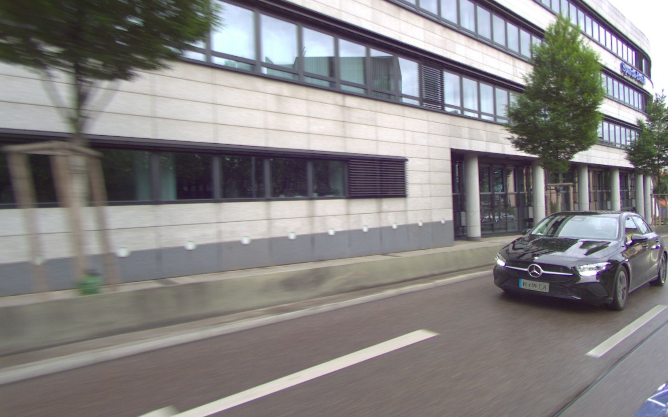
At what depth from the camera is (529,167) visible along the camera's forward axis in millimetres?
24844

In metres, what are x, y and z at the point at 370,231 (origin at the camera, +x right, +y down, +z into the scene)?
(1.26, 0.76, 13.87)

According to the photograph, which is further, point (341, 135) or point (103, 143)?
point (341, 135)

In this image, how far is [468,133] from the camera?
17.9 metres

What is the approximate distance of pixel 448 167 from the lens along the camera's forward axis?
55.7ft

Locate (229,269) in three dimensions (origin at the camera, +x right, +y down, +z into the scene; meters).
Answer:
(-2.70, 1.53, 10.46)

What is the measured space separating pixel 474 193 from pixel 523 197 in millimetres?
7353

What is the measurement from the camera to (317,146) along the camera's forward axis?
41.0 ft

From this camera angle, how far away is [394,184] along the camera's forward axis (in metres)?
15.6

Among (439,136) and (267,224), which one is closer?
(267,224)

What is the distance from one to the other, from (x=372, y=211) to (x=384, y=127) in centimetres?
301

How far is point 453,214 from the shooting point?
55.9 ft

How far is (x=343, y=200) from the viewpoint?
13.2 meters

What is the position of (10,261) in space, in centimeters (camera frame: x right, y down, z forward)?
(-615, 96, 773)

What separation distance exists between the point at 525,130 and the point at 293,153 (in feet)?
33.1

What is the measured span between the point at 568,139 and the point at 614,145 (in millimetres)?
20683

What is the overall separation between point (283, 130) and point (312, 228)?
295 centimetres

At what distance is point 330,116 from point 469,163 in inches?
367

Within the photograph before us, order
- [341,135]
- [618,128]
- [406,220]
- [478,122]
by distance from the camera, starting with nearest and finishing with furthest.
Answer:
[341,135], [406,220], [478,122], [618,128]

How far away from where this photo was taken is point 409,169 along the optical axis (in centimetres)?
1527

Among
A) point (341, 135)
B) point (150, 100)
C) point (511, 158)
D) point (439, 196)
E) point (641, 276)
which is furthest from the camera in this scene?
point (511, 158)

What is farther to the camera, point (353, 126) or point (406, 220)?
point (406, 220)

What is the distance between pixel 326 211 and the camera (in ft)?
41.6
